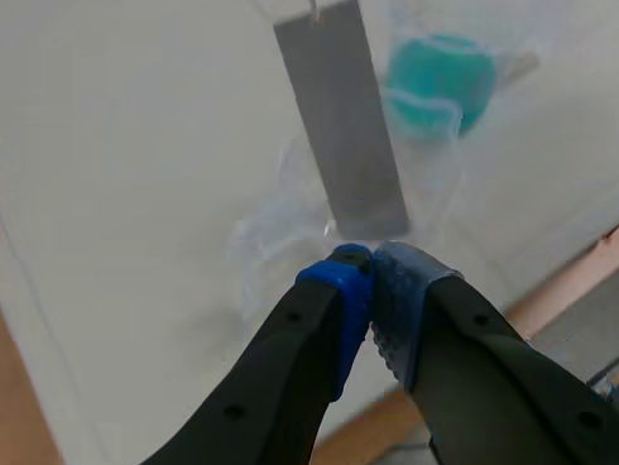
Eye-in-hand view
Say the depth of point <334, 34>.

approx. 247 mm

Work out whether point <153, 193> or point <139, 325> is the more distant one.

point <153, 193>

How far away from the viewer does point <38, 281> sit?

approx. 321 mm

Camera distance of point <474, 138>?

approx. 356 mm

Is point <523, 245> farther from the camera than point <584, 58>?

no

how far away is point <334, 34> from point <523, 245>

approx. 178 mm

Measure the straight-line distance from point <139, 325> to point <38, 281>.

approx. 76 mm

